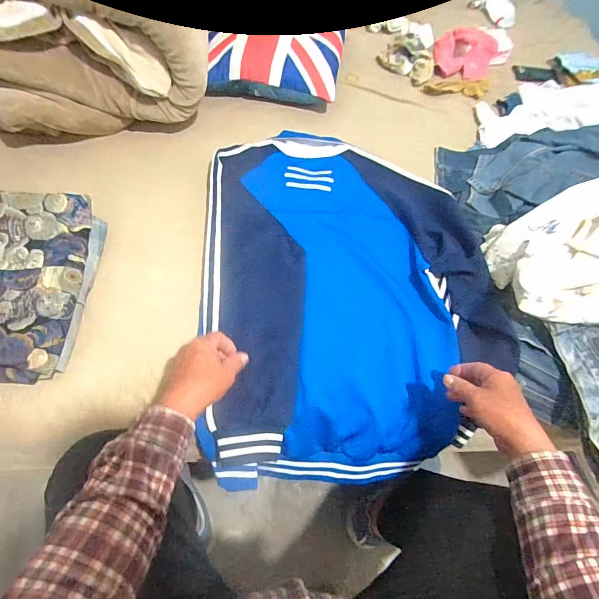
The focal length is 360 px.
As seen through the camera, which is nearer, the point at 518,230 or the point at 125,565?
the point at 125,565

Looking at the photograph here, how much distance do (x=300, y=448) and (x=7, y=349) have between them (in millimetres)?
465

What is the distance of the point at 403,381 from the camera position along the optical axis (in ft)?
1.970

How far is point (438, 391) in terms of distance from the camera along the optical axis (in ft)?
1.905

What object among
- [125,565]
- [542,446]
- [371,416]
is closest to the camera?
[125,565]

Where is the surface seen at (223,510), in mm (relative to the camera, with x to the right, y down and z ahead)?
(-166, 461, 782)

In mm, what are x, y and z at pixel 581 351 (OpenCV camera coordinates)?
(460, 86, 584)

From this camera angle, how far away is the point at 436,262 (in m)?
0.706

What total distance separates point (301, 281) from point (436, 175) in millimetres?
449

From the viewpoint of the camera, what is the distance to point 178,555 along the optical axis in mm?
667

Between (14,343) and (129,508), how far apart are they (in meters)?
0.353

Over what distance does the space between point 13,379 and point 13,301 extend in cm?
12.2

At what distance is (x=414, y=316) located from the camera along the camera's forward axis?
0.634 metres

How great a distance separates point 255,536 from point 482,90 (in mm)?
1250

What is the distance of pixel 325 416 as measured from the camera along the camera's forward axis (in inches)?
22.84

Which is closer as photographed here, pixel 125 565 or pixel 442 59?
pixel 125 565

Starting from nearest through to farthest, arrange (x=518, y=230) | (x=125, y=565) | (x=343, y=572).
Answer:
(x=125, y=565)
(x=518, y=230)
(x=343, y=572)

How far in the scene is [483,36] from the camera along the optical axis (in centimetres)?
99.1

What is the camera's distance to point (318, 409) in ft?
1.907

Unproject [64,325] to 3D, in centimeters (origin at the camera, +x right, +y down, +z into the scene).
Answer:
(-37.3, 4.1, 56.8)

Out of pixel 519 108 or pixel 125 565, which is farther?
pixel 519 108

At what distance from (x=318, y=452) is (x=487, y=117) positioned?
0.913m

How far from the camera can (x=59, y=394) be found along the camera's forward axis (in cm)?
55.4
